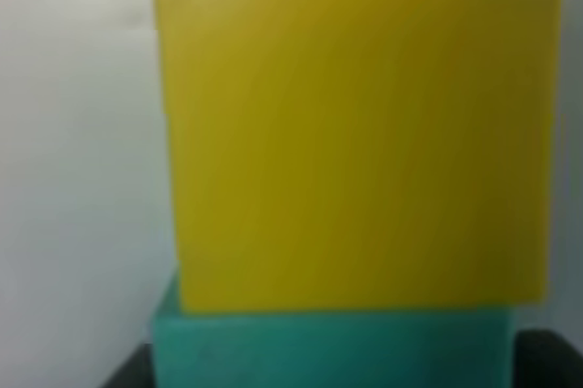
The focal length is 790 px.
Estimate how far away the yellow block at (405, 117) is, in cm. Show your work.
Real span ≈ 4.0 cm
Edge pixels: (168, 127), (552, 111)
Span in the image = √((552 − 168)² + (127 − 111)²) = 384 px
Depth = focal length × real span / span in the image = 790 × 4.0 / 384 = 8.2 cm
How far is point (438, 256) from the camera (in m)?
0.089
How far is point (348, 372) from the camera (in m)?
0.094
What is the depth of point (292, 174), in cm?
8.6
